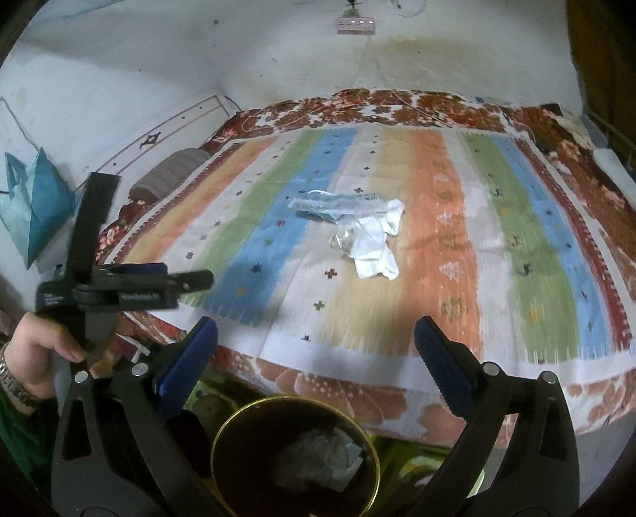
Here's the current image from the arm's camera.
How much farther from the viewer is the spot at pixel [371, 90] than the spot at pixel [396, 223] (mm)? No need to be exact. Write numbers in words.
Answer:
five hundred ninety-one millimetres
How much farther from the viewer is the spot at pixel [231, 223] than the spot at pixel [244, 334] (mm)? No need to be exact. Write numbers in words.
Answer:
two hundred thirteen millimetres
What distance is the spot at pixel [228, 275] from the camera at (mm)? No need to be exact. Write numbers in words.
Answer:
four hundred twenty-nine millimetres
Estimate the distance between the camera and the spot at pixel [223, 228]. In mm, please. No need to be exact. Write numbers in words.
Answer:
five hundred forty-two millimetres
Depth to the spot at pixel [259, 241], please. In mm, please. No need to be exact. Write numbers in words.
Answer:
four hundred seventy-nine millimetres
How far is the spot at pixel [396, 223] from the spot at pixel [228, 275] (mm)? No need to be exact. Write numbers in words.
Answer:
three hundred fifteen millimetres
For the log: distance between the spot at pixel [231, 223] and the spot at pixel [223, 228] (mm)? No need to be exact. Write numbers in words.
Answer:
twenty-two millimetres
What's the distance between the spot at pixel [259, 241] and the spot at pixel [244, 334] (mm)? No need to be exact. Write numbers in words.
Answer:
two hundred two millimetres
